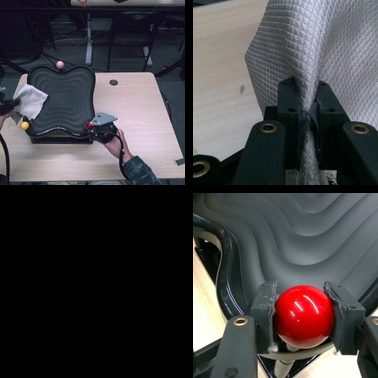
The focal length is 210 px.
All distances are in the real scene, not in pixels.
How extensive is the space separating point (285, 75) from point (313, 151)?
0.154 ft

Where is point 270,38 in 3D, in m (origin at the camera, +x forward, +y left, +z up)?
(0.127, 0.009, 0.033)

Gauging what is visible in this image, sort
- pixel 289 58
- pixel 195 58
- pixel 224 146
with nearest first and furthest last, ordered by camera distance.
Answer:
pixel 289 58
pixel 224 146
pixel 195 58

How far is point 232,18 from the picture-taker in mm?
396

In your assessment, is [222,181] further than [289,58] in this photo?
No

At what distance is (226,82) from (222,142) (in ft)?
0.308

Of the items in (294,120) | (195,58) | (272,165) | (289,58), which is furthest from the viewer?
(195,58)

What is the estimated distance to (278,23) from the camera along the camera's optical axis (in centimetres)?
11.7

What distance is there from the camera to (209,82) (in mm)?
321

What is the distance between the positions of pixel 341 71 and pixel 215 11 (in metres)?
0.350

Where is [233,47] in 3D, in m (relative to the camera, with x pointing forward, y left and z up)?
(0.358, 0.091, 0.078)

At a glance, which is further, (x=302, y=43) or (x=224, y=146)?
(x=224, y=146)

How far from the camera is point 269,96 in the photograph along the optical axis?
0.442 feet

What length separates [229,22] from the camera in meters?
0.390

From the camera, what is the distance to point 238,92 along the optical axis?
1.026ft

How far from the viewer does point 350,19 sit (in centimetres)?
13.2

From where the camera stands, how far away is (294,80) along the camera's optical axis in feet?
0.345

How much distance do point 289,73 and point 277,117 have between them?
0.037 meters

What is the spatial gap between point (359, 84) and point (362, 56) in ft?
0.069

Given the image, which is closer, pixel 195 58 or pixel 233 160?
pixel 233 160

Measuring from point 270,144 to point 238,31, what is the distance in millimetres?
349

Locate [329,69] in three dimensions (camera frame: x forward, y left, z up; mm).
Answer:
(135, -28, 15)

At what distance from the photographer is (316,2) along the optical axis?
0.106m
